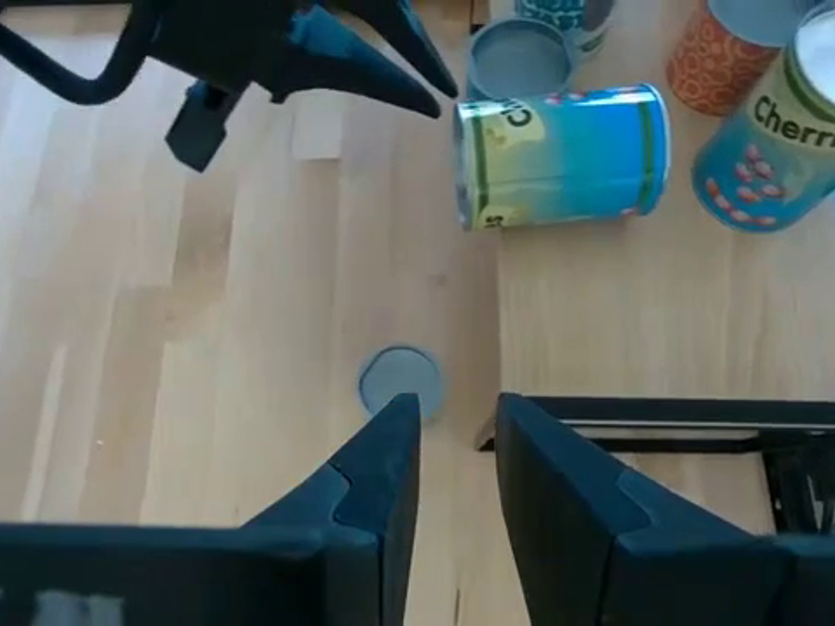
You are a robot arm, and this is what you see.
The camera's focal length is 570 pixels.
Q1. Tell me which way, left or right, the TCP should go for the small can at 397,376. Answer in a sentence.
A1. The lateral correction needed for the small can at 397,376 is to the left.

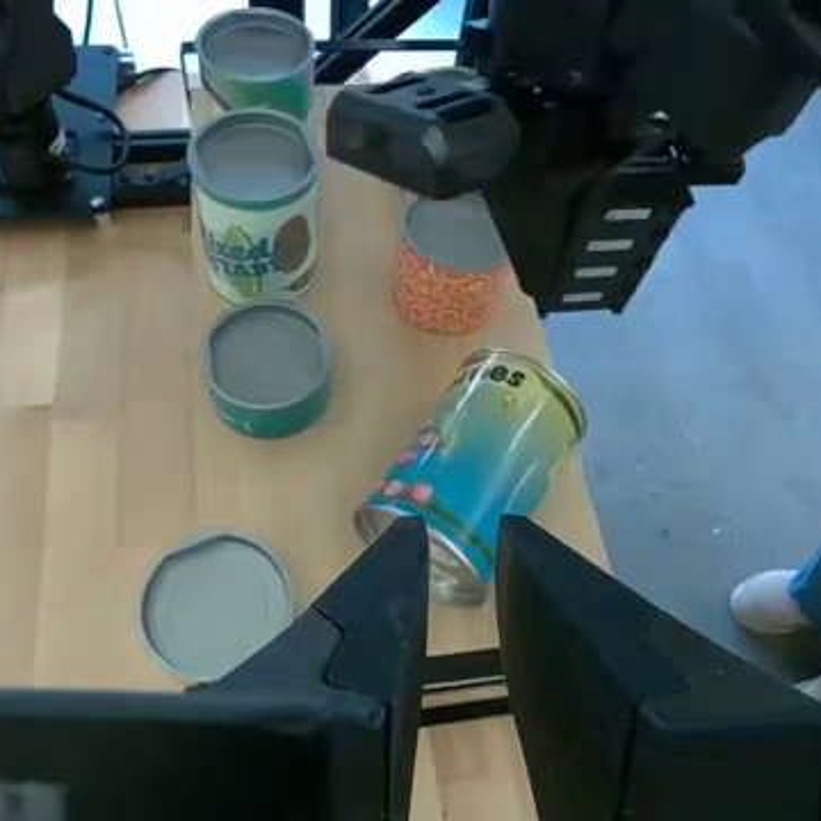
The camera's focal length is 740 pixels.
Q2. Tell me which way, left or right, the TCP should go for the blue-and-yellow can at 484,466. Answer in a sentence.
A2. The lateral correction needed for the blue-and-yellow can at 484,466 is to the right.

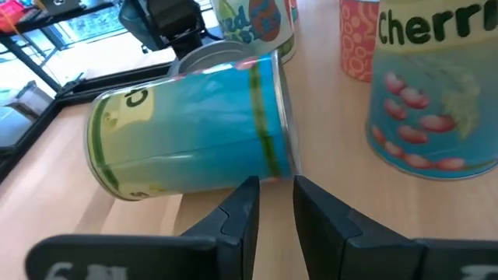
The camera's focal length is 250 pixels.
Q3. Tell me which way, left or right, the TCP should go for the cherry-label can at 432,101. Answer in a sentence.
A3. The lateral correction needed for the cherry-label can at 432,101 is to the right.

